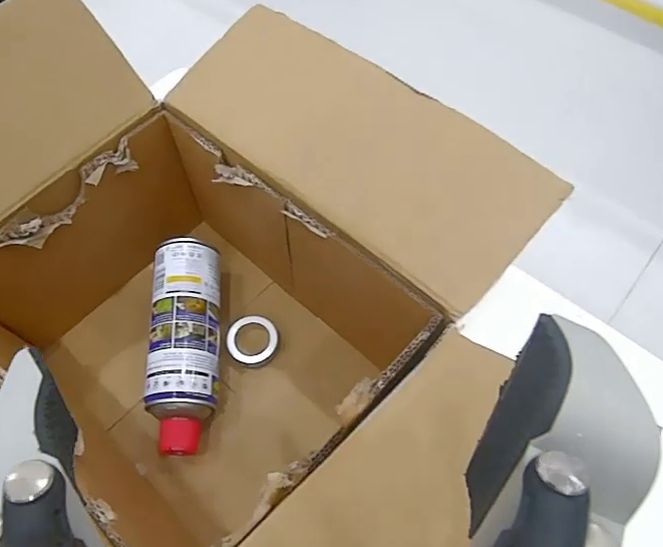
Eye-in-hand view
The camera's distance to the spray can near x=183, y=322 comes out to 16.1 inches.
The depth of the cardboard box near x=328, y=262 minus the depth of point x=418, y=361 comes out to 3.1 inches.
From the viewpoint of this photo, point x=347, y=389 is 17.2 inches away.
The direct distance between the spray can near x=183, y=322 and the cardboard box near x=328, y=262 works out to 5.4 inches.
Of point x=532, y=507 and point x=148, y=45, the more distant from the viewpoint is point x=148, y=45.
The photo places point x=345, y=111 at a depth of 14.6 inches.
